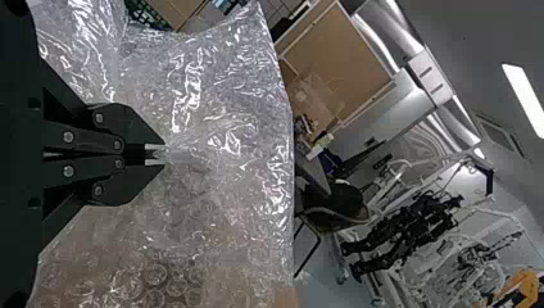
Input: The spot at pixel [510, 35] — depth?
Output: Looks like 284 cm.
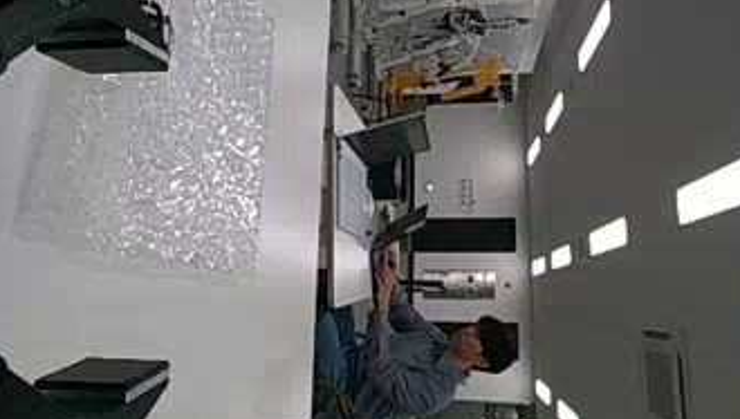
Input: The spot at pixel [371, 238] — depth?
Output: Looks like 172 cm.
